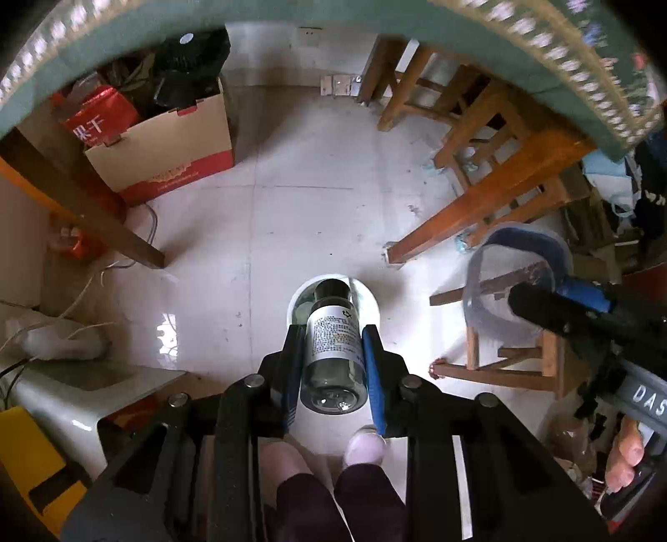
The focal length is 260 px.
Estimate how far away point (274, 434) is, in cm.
6.4
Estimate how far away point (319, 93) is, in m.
0.831
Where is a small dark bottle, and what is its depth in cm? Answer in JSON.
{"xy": [334, 375], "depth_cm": 8.8}
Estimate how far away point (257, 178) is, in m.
0.701
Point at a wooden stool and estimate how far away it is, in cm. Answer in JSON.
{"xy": [492, 373], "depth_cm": 43.6}
